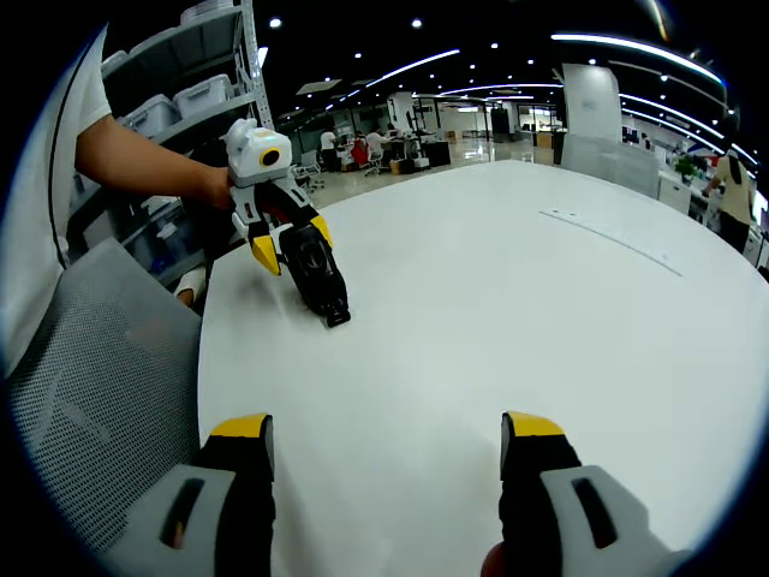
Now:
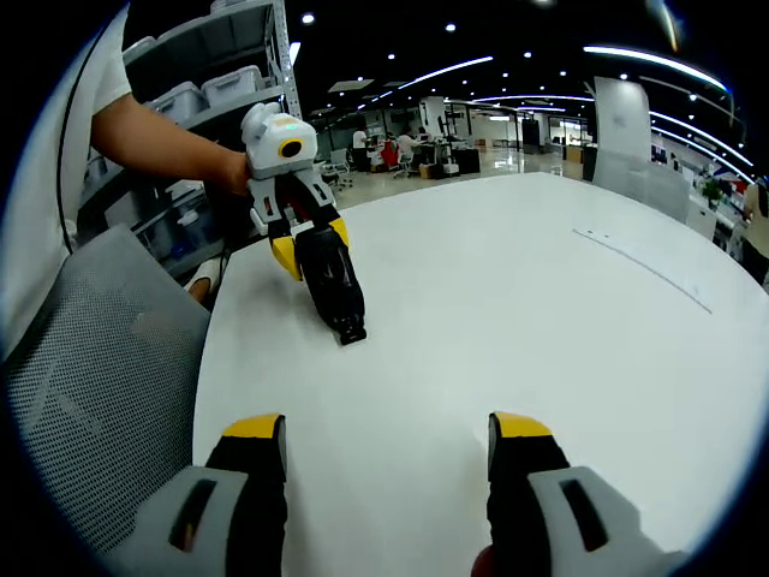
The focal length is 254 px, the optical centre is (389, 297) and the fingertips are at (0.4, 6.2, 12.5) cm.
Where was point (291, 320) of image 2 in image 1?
[276, 316]
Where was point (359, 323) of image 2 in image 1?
[343, 307]
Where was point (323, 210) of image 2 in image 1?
[303, 211]
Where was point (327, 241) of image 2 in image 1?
[308, 236]
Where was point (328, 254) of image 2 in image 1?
[311, 246]
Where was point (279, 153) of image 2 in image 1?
[260, 162]
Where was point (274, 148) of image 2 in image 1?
[255, 158]
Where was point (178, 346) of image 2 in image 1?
[174, 351]
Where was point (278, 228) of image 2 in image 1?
[258, 230]
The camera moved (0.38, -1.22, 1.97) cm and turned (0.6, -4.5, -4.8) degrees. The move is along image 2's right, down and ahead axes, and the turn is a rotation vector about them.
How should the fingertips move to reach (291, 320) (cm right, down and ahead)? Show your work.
Match in image 1: (276, 316)
Lens distortion: too large to triangulate
Estimated depth ≈ 25.7 cm
Right of the camera ≈ -10.5 cm
Down from the camera ≈ 2.4 cm
Offset = (right, down, depth) - fingertips = (-10.5, 2.4, 25.7) - (0.4, 6.2, 12.5) = (-10.9, -3.8, 13.2) cm
If I closed now, would that point be between the fingertips? no
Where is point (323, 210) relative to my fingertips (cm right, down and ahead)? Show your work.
Match in image 1: (303, 211)
Lens distortion: too large to triangulate
Estimated depth ≈ 26.9 cm
Right of the camera ≈ -7.5 cm
Down from the camera ≈ -9.8 cm
Offset = (right, down, depth) - fingertips = (-7.5, -9.8, 26.9) - (0.4, 6.2, 12.5) = (-7.9, -16.0, 14.4) cm
If I closed now, would that point be between the fingertips? no
